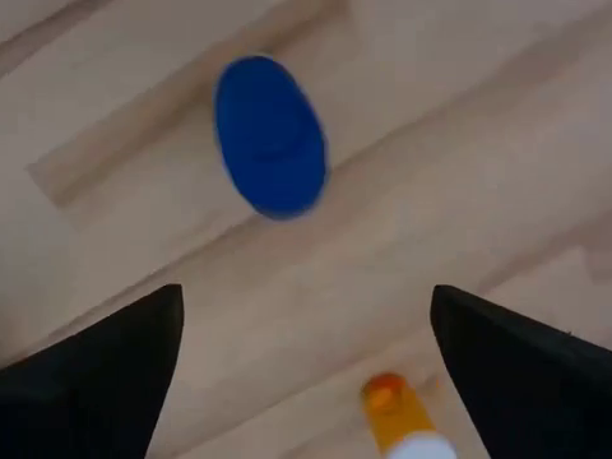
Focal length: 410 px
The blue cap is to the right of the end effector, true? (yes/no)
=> no
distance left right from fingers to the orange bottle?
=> right: 73 millimetres
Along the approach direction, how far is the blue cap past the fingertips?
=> 58 millimetres
